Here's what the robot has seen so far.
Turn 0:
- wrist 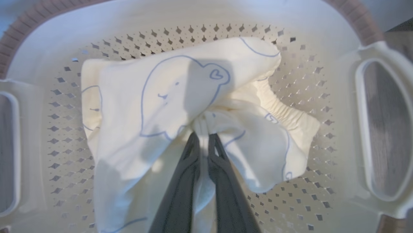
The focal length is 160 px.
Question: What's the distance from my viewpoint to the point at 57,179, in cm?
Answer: It's 18.3 cm away.

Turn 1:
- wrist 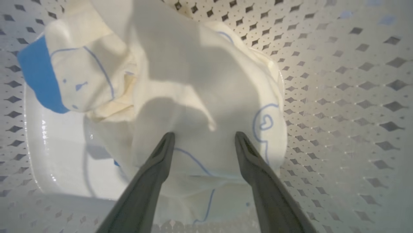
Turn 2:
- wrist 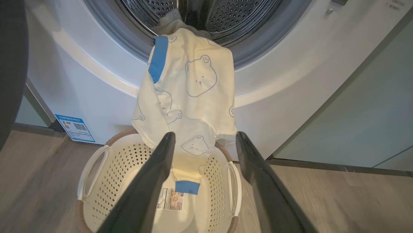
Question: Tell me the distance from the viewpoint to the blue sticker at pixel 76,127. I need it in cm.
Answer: The camera is 40.4 cm from the blue sticker at pixel 76,127.

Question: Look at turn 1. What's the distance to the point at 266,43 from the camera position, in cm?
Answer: It's 13.6 cm away.

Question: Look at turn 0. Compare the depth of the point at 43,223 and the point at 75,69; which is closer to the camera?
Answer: The point at 43,223 is the nearer one.

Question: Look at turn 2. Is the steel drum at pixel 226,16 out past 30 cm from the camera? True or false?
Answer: true

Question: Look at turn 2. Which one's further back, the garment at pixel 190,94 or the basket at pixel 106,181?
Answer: the basket

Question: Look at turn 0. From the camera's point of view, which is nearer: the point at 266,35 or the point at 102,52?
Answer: Going with the point at 266,35.

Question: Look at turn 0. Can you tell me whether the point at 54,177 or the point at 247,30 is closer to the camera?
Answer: I'd say the point at 247,30.

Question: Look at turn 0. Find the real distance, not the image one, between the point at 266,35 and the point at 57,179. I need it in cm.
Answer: Close to 28.8 cm.

